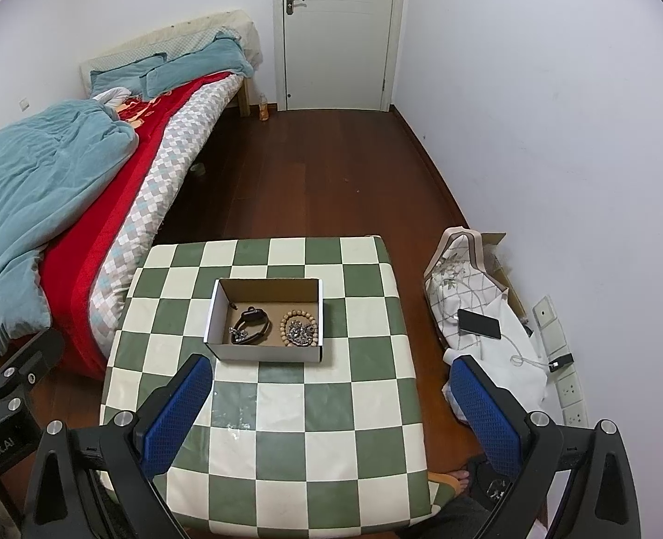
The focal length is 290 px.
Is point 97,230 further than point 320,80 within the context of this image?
No

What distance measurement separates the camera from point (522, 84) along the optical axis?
66.9 cm

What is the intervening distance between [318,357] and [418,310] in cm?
70.0

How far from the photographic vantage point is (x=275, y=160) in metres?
1.631

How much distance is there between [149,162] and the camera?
2.572 ft

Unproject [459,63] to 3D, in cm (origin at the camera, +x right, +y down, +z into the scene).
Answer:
(62.3, -100.5, 102.7)

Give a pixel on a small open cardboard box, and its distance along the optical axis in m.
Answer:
(265, 349), 0.412 m

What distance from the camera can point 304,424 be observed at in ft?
1.304

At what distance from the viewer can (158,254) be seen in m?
0.591

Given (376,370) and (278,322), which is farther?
(278,322)

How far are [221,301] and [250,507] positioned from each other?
0.352m

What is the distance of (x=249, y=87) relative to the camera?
6.274ft

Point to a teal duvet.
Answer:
(39, 191)

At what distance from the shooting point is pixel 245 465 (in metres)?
0.348

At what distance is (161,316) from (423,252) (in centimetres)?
106.5

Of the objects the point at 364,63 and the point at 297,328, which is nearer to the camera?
the point at 297,328

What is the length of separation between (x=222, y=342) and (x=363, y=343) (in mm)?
249

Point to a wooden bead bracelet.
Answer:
[299, 326]

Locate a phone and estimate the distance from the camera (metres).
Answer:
(479,324), 0.775 metres

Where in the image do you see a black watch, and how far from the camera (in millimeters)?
(251, 322), 498 millimeters

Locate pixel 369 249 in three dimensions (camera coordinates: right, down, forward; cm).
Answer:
(8.3, -4.2, 61.7)

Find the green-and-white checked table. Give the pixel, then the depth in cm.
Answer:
(285, 424), 39.5 cm

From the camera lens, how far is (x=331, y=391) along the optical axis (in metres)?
0.433
